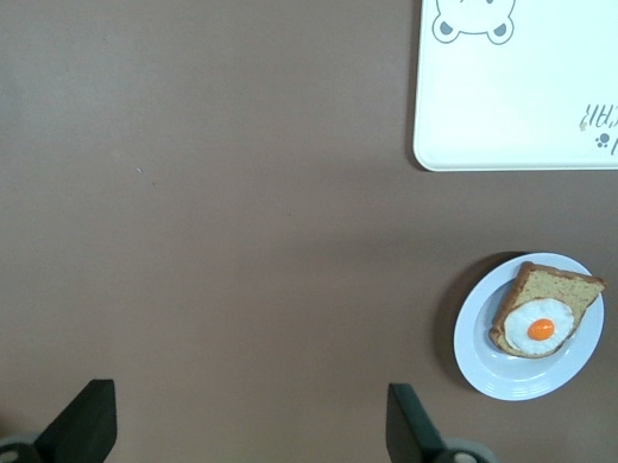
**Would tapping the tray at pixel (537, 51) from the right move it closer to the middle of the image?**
yes

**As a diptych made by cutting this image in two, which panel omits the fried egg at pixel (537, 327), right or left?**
left

